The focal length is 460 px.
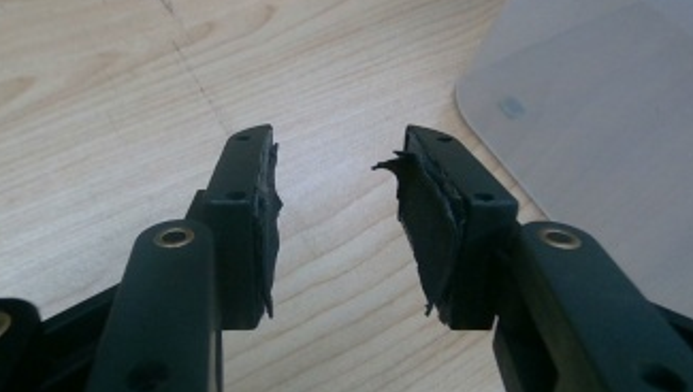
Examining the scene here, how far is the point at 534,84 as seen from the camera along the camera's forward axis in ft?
0.59

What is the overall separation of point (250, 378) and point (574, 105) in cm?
14.5

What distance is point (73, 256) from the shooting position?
152mm

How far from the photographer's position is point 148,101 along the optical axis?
18.6cm

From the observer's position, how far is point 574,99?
16.9cm

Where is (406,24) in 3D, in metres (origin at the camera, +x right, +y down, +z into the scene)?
(0.031, -0.090, 0.242)

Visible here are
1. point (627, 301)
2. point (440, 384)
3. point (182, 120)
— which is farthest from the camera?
point (182, 120)

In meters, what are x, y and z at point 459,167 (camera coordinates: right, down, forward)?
(0.022, -0.006, 0.093)

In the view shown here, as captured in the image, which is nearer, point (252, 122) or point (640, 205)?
point (640, 205)

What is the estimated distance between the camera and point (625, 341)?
58mm

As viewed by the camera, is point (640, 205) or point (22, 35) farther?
point (22, 35)

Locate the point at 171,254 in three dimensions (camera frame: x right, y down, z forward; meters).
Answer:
(-0.027, 0.009, 0.069)

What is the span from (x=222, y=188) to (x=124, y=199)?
101mm

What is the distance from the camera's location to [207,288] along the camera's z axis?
63 millimetres

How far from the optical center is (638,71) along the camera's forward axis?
14.7 centimetres

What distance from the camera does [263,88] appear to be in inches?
7.96

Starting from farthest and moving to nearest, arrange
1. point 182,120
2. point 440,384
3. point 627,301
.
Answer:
point 182,120 → point 440,384 → point 627,301

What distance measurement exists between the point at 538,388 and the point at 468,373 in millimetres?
101

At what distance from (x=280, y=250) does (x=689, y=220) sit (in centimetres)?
13.4

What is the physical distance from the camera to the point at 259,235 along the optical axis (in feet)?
0.27

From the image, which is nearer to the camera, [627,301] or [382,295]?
[627,301]

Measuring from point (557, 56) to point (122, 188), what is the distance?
16.4 centimetres

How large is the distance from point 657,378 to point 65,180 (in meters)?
0.18
